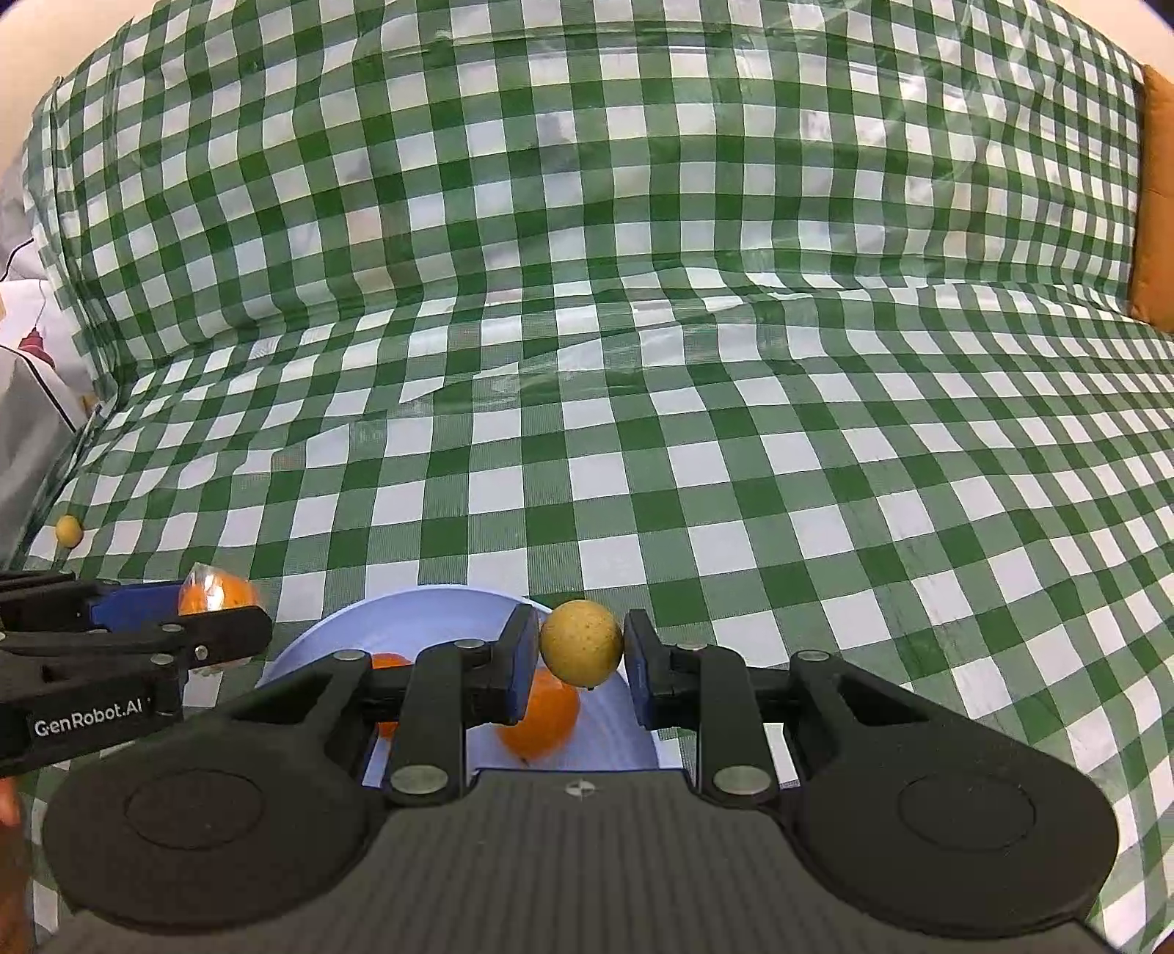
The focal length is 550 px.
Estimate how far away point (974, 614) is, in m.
0.25
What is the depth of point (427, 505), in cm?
32.7
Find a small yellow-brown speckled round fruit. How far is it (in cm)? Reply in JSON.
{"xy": [580, 641], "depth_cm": 13.0}
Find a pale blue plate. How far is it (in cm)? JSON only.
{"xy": [405, 621], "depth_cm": 25.9}
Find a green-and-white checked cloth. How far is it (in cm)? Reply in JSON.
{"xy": [735, 319], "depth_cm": 40.9}
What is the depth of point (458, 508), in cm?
32.3
